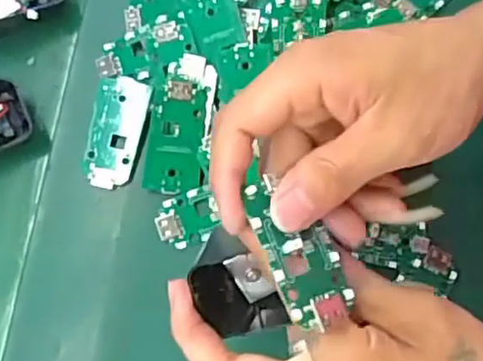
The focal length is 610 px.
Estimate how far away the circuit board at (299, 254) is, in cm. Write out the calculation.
Edges: (265, 175), (327, 329)
Actual span ≈ 6.5 cm
Span in pixels = sqrt((327 - 265)^2 + (329 - 175)^2) = 166 px
Distance from the camera = focal length * actual span / span in pixels = 610 * 6.5 / 166 = 23.9 cm
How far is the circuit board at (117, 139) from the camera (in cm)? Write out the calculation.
Edges: (127, 77), (105, 189)
Actual span ≈ 6.7 cm
Span in pixels = sqrt((127 - 105)^2 + (189 - 77)^2) = 114 px
Distance from the camera = focal length * actual span / span in pixels = 610 * 6.7 / 114 = 35.9 cm
